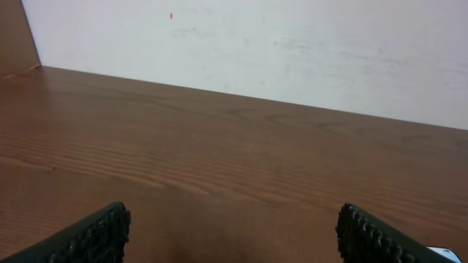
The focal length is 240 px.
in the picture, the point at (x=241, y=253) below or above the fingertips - Below
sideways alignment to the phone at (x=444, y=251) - 25.0 cm to the right
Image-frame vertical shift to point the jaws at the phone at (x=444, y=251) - Down
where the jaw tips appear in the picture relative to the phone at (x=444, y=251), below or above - Above
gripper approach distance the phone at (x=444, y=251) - 12.0 cm
